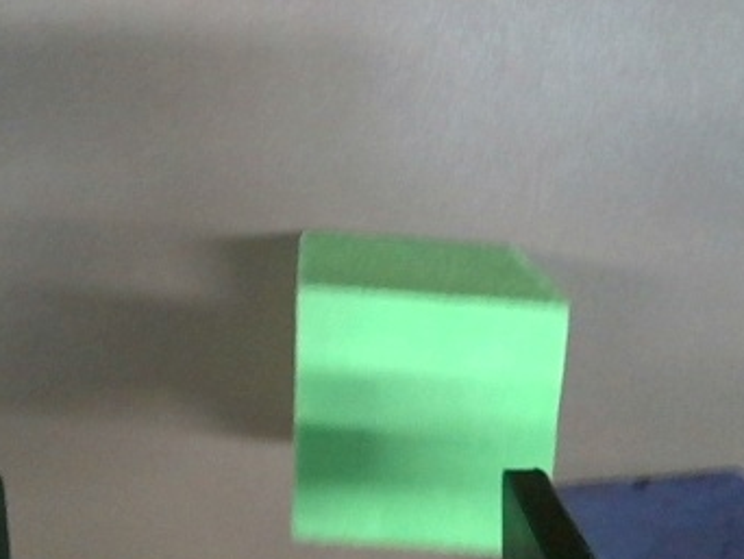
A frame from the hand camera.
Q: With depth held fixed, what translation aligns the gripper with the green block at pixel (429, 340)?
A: Right by 0.036 m / up by 0.022 m
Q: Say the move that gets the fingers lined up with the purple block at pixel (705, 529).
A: Right by 0.117 m / down by 0.042 m
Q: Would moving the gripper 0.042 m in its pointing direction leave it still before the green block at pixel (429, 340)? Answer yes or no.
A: No
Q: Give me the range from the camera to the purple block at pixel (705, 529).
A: 0.224 m
